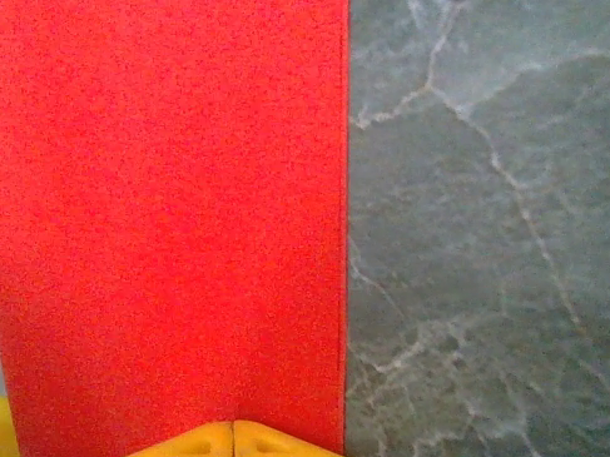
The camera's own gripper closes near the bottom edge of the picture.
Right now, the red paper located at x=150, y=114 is 65 mm from the gripper tips.
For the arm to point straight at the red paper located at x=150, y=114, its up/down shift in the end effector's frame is 57 mm up.
